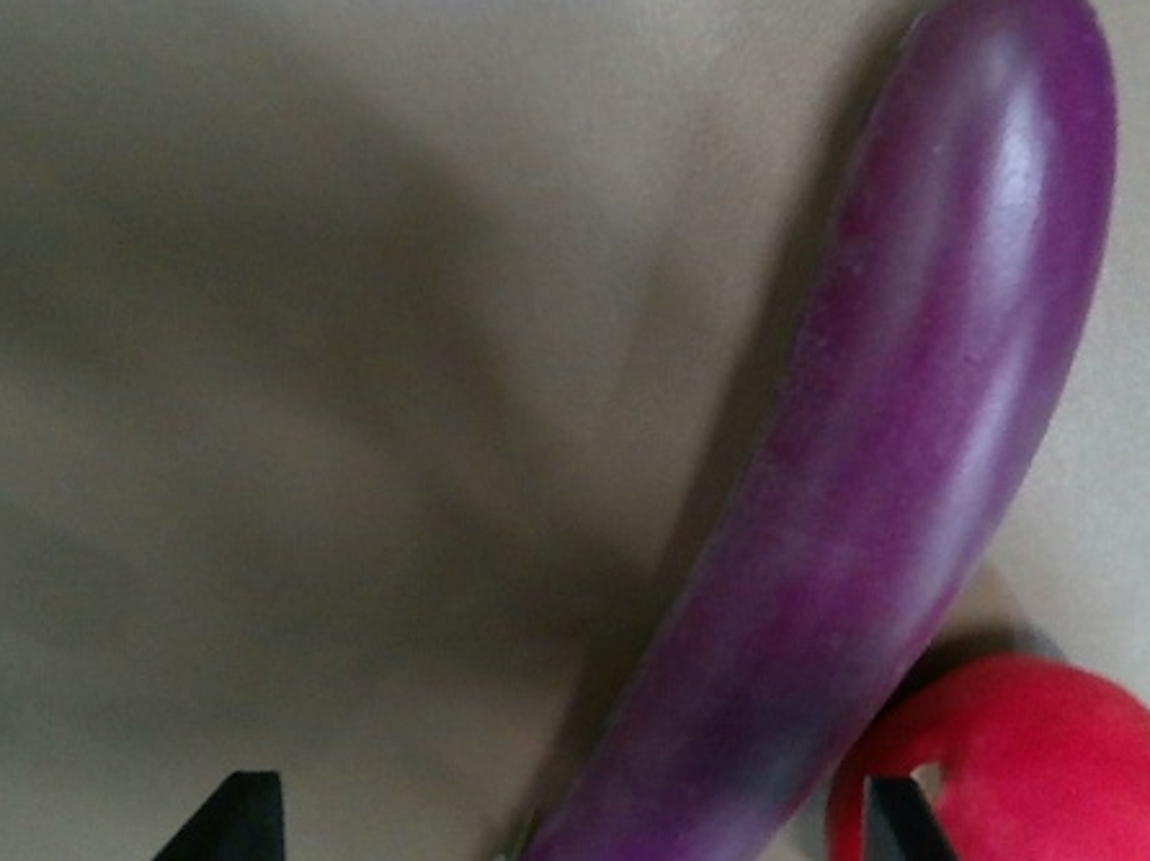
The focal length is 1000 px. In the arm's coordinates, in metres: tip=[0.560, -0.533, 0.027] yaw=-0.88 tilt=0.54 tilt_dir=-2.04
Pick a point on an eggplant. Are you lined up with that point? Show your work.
Eggplant: at (955, 279)
Going straight down, the gripper lands at: (544, 656)
Gap right in the picture ≈ 0.054 m
Gap up in the picture ≈ 0.086 m
Picture right, in the arm's axes = (cos(yaw), sin(yaw)) = (cos(-0.88), sin(-0.88)) = (0.637, -0.771)
Picture up, in the arm's axes = (-sin(yaw), cos(yaw)) = (0.771, 0.637)
Move = gap right × picture right + gap up × picture up = 0.054 × (0.637, -0.771) + 0.086 × (0.771, 0.637) = (0.101, 0.013) m
Goal = tip + move = (0.560, -0.533) + (0.101, 0.013) = (0.661, -0.520) m
Length of the move = √(0.101² + 0.013²) = 0.102 m
Lined up (within 0.02 m)? 0.102 ≥ 0.02, so no
